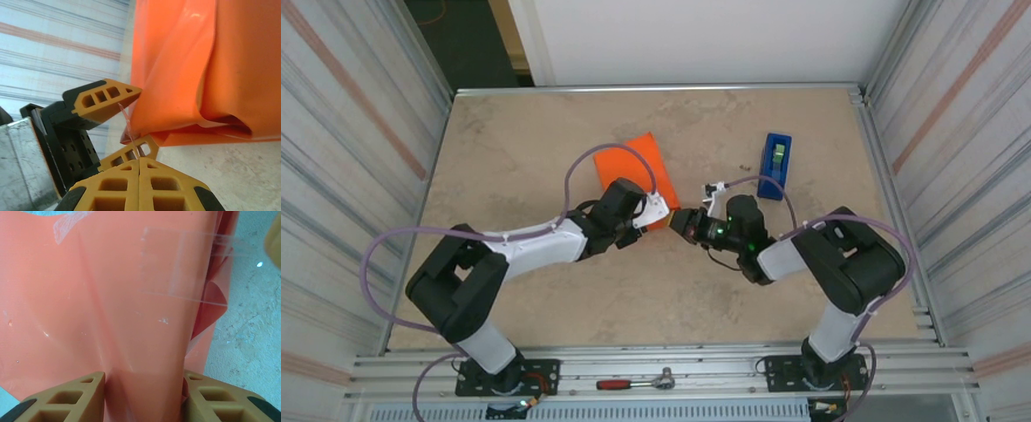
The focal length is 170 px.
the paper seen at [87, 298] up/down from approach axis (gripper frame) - Up 3.4 cm
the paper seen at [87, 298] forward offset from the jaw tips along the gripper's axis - 3.4 cm
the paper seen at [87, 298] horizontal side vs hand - Left
